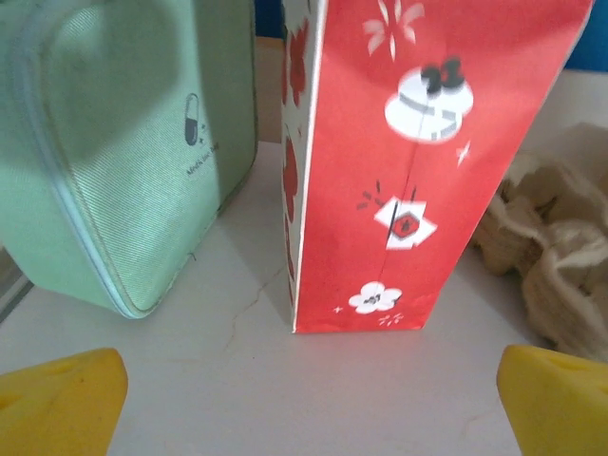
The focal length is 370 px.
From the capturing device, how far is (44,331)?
295mm

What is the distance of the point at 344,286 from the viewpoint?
0.831ft

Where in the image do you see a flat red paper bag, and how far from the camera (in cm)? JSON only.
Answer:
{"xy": [418, 161], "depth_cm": 19.1}

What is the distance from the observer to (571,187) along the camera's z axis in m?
0.335

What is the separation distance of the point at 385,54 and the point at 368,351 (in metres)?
0.222

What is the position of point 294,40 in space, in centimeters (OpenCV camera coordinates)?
(-0.5, -9.4, 18.6)

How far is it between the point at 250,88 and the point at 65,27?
0.225 metres

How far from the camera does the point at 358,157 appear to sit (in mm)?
187

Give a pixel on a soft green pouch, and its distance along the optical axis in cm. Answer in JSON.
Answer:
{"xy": [114, 161], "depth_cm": 21.9}

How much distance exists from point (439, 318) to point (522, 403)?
0.250m

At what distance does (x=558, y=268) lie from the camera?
11.19 inches

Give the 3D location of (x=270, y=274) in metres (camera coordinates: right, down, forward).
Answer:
(-0.032, 0.043, 0.348)

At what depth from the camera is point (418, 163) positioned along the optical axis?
0.192 m

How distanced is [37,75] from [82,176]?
2.14 inches

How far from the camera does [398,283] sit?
255 mm

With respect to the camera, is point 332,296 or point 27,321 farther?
point 27,321

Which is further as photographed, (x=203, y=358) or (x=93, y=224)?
(x=203, y=358)

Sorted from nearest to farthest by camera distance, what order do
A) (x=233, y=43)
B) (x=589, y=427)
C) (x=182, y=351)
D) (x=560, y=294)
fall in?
1. (x=589, y=427)
2. (x=560, y=294)
3. (x=182, y=351)
4. (x=233, y=43)

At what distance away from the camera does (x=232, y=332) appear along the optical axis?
0.992 ft
